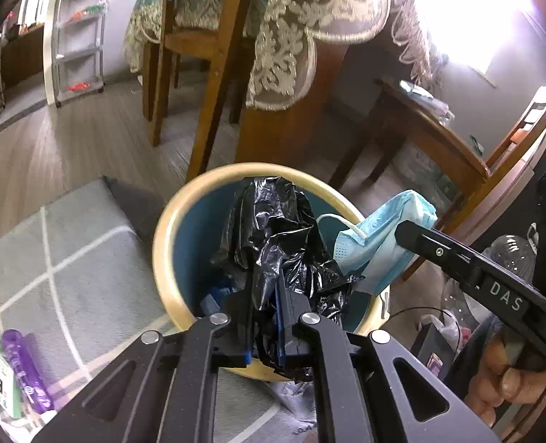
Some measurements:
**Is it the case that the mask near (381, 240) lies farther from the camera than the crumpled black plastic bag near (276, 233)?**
Yes.

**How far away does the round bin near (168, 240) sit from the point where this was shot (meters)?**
I'd estimate 0.188m.

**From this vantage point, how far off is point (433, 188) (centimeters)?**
It's roughly 100.4cm from the lens.

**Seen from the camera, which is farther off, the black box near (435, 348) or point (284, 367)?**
The black box near (435, 348), by depth.

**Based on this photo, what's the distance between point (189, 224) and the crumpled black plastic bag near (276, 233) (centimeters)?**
15.5cm

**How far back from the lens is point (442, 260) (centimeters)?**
Roughly 10.2cm.

